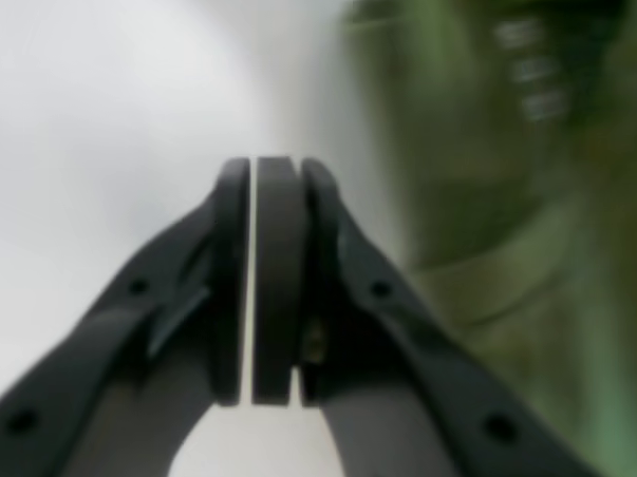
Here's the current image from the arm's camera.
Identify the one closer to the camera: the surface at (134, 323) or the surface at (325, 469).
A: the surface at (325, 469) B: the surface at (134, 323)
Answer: B
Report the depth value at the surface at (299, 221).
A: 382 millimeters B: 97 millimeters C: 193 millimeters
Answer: B
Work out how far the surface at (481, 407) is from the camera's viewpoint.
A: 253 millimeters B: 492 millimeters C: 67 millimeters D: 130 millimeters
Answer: C
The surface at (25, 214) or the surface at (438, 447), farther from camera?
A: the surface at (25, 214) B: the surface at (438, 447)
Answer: A
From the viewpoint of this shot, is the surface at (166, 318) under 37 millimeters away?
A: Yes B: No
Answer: B
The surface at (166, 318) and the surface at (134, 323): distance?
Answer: 5 millimeters
